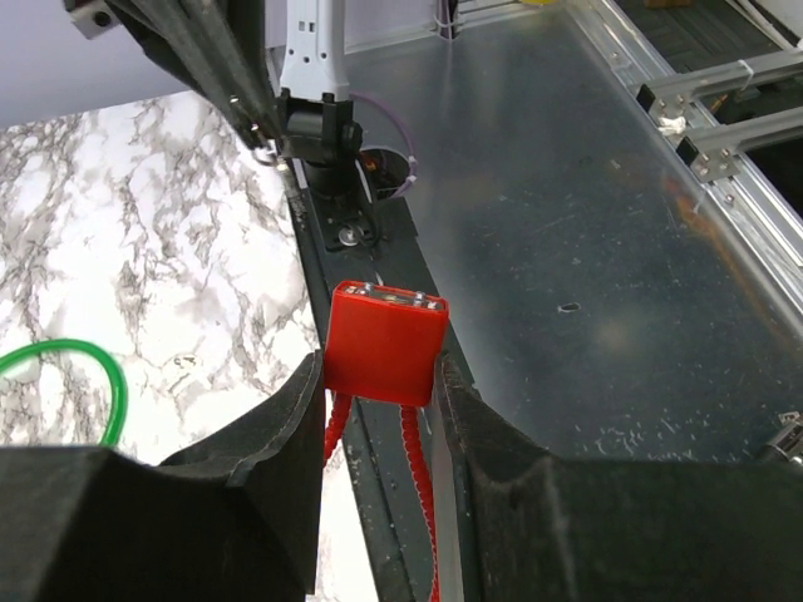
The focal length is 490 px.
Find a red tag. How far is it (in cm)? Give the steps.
Pixel: (385, 331)
Endpoints: (373, 398), (394, 289)
Apparent span = sqrt((394 - 373)^2 + (398 - 289)^2) = 111 px
Actual span ≈ 3.2 cm
Depth = focal length * actual span / apparent span = 490 * 3.2 / 111 = 14.1 cm
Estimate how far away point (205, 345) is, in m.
0.546
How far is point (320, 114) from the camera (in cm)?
50.8
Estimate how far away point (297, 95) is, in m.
0.504
